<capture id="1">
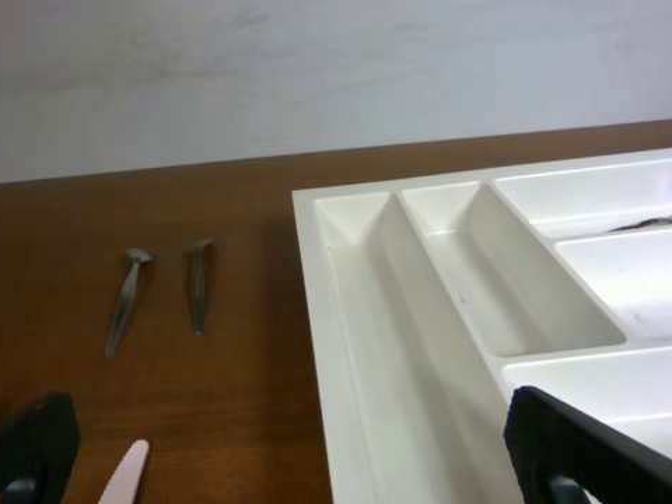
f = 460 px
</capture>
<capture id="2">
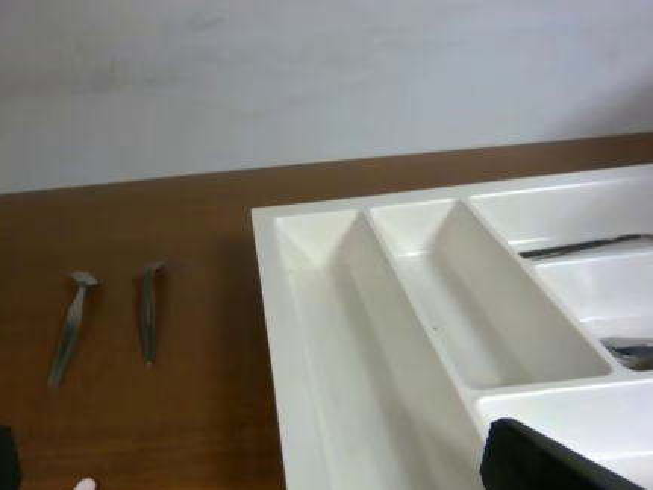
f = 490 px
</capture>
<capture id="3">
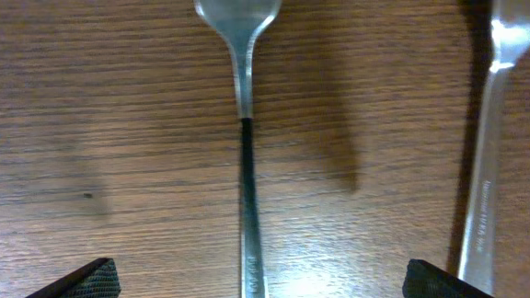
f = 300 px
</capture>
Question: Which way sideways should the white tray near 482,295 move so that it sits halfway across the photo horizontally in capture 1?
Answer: left

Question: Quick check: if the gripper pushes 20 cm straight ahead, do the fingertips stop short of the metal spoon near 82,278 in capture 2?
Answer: yes

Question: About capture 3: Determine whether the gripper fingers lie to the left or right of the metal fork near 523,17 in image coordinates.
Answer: left

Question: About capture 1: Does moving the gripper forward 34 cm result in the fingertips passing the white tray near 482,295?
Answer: yes

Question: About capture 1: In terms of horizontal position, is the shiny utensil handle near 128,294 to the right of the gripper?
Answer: no

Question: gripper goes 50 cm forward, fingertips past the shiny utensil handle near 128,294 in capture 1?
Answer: yes

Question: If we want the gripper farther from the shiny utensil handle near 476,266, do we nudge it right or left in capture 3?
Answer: left

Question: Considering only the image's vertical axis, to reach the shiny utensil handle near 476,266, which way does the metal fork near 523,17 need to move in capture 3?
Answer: down

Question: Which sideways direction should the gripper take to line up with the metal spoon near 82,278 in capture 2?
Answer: left

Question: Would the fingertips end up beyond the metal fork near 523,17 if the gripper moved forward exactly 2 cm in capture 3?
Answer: no

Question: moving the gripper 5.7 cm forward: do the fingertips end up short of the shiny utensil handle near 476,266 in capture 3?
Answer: no

